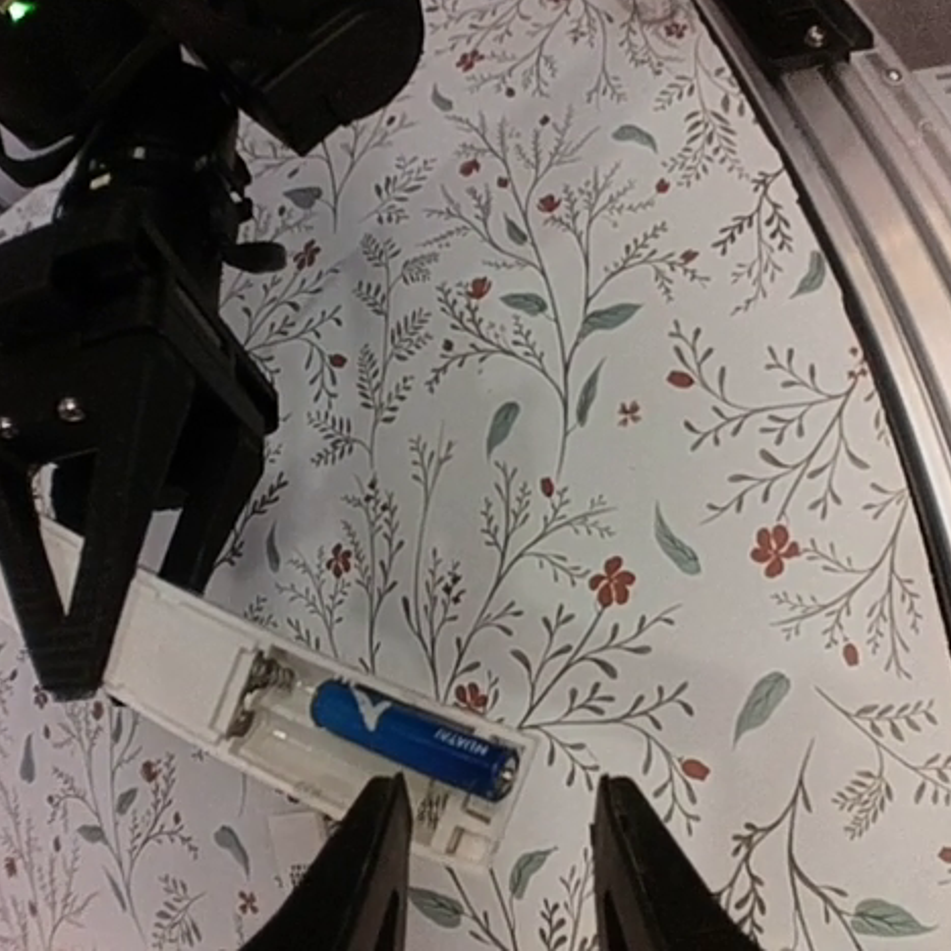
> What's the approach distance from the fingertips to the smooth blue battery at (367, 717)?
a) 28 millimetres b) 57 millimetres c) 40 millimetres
a
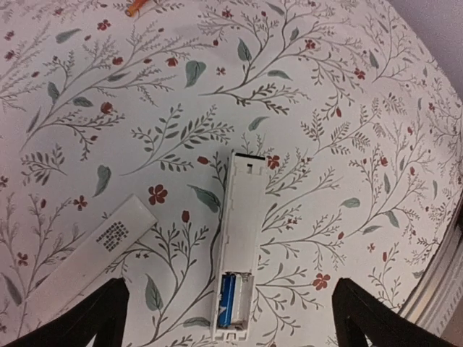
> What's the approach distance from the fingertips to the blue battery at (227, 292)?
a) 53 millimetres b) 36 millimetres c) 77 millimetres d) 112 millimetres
a
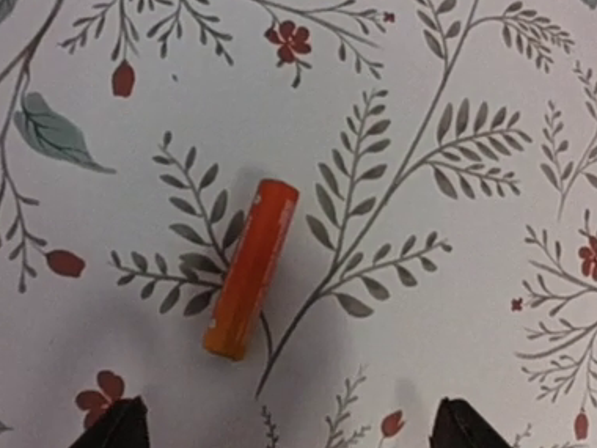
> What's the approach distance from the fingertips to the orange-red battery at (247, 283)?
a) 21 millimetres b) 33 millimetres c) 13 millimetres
b
